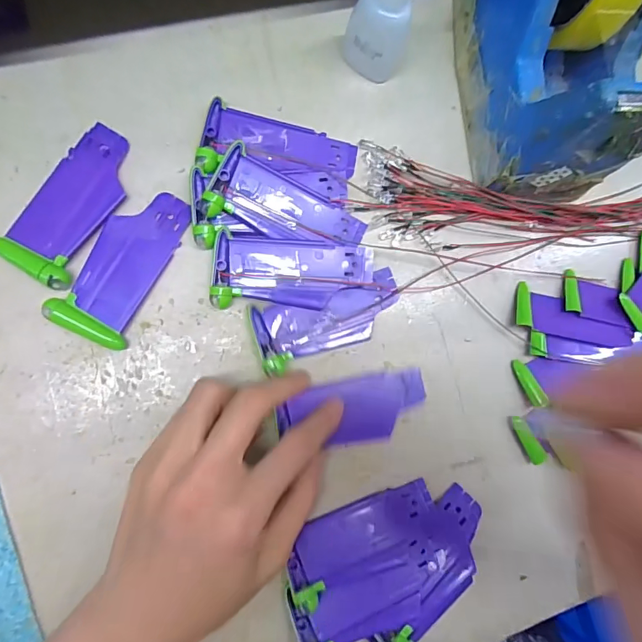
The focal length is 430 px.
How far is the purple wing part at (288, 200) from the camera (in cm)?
24.4
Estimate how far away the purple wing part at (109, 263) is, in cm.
23.4
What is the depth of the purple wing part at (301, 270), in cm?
24.7
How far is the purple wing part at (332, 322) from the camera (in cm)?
24.9
